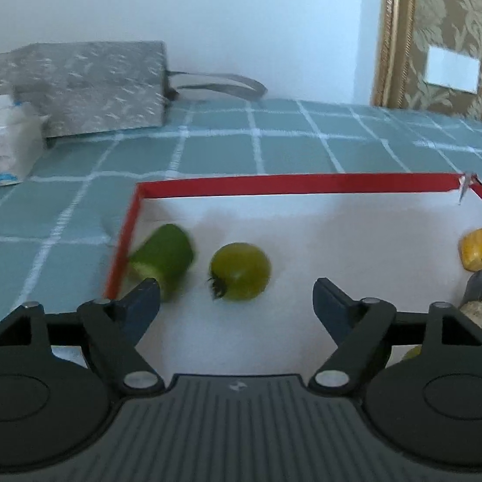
the green tomato at pixel [240, 277] is the destination; in depth from the camera, the red-rimmed tray at pixel [297, 182] goes closer
The vertical direction in the picture that takes the green tomato at pixel [240, 277] to the red-rimmed tray at pixel [297, 182] is up.
